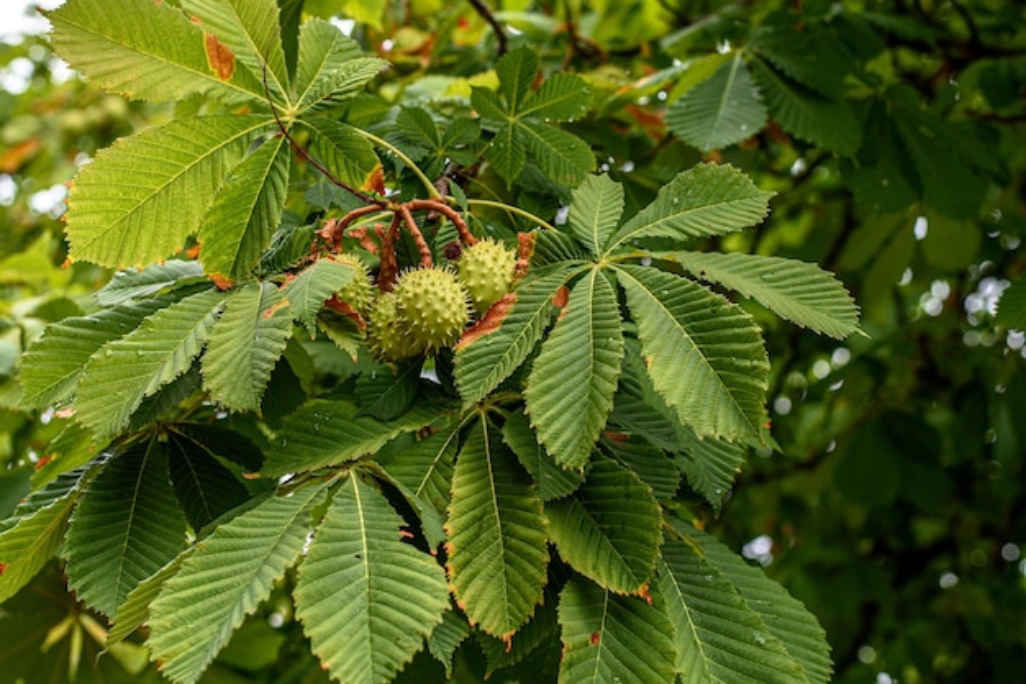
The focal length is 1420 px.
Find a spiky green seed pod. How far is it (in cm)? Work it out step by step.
Location: (433, 305)
Endpoints: (415, 269), (451, 345)
Size in the image = √((451 - 415)² + (345 - 269)²) = 84 px
Actual size ≈ 5.3 cm
Depth = focal length × actual size / size in the image = 1420 × 5.3 / 84 = 89.6 cm
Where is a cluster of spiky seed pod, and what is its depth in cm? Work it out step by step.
Location: (438, 302)
Endpoints: (369, 345), (515, 255)
Size in the image = √((515 - 369)² + (345 - 255)²) = 172 px
Actual size ≈ 10.9 cm
Depth = focal length × actual size / size in the image = 1420 × 10.9 / 172 = 90.0 cm
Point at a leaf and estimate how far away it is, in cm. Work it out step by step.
Location: (495, 535)
Endpoints: (484, 420), (503, 637)
Size in the image = √((503 - 484)² + (637 - 420)²) = 218 px
Actual size ≈ 12.6 cm
Depth = focal length × actual size / size in the image = 1420 × 12.6 / 218 = 82.1 cm
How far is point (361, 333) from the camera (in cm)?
91.0
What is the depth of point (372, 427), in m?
0.871
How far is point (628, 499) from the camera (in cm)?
84.5
